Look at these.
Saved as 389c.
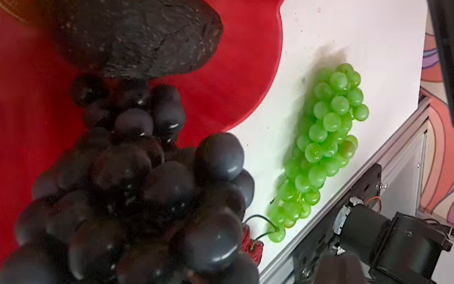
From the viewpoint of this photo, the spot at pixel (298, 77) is 36 centimeters away.
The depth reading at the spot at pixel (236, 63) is 26 centimeters.
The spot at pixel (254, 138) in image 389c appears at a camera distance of 35 centimeters.
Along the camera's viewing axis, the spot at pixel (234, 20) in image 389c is 25 centimeters out.
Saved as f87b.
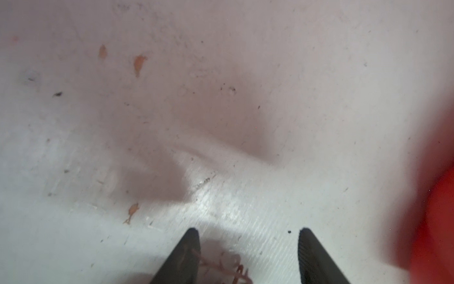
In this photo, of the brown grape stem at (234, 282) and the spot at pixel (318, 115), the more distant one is the brown grape stem at (234, 282).
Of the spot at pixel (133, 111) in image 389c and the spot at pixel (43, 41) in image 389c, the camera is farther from the spot at pixel (43, 41) in image 389c.
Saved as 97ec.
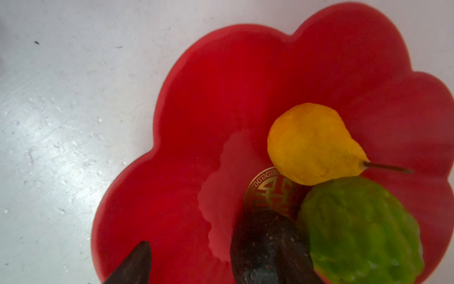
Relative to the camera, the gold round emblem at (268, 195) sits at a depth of 17 centimeters.
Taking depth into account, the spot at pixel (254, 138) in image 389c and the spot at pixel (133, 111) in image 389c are 19 centimeters apart.
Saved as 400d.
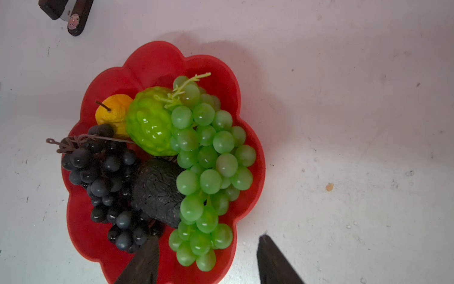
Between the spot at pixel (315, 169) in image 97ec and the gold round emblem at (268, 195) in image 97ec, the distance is 6 centimeters.
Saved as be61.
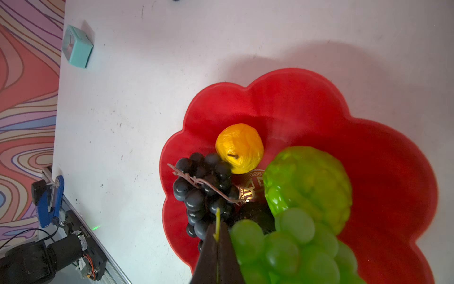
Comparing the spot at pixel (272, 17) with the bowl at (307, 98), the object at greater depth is the spot at pixel (272, 17).
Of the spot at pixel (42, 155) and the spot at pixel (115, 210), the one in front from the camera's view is the spot at pixel (115, 210).
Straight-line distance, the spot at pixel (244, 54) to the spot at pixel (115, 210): 40 centimeters.
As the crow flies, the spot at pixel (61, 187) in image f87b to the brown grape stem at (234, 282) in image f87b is 11 centimeters.
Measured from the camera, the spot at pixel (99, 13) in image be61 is 34 centimeters away.
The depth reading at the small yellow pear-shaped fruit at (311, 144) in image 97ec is 12 centimeters.
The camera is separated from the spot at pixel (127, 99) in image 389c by 19 centimeters.
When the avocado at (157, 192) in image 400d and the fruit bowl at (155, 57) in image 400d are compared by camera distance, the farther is the fruit bowl.
